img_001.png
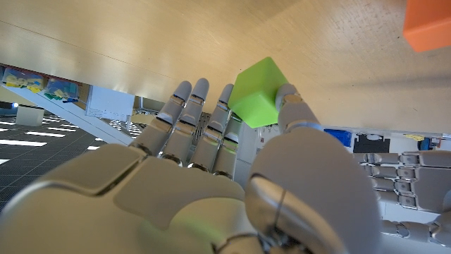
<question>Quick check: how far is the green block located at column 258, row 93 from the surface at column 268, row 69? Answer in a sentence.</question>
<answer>I'd say 1.1 inches.</answer>
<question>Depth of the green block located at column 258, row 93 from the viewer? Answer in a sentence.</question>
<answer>The green block located at column 258, row 93 sits about 5.4 inches away.</answer>
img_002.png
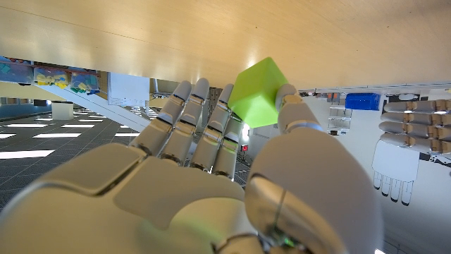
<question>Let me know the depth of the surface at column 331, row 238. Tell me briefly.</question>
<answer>Estimated at 2.1 inches.</answer>
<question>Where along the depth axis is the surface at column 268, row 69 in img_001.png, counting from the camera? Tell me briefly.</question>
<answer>Looks like 5.8 inches.</answer>
